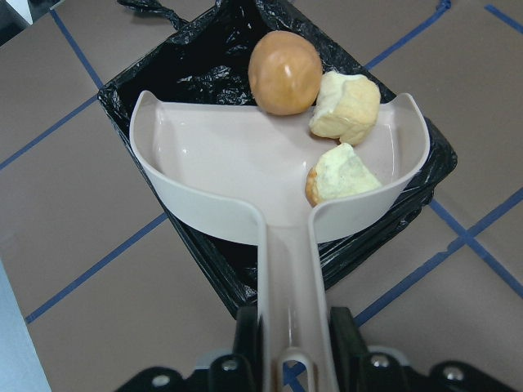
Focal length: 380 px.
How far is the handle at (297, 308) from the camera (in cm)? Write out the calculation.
Physical size ≈ 2.6 cm
Endpoints: (259, 311), (326, 307)
Size in the image = √((326 − 259)² + (311 − 307)²) = 67 px
Distance = focal length × physical size ÷ size in the image = 380 × 2.6 ÷ 67 = 14.7 cm
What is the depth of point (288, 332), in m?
0.152
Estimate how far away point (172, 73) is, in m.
0.440
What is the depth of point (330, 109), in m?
0.277
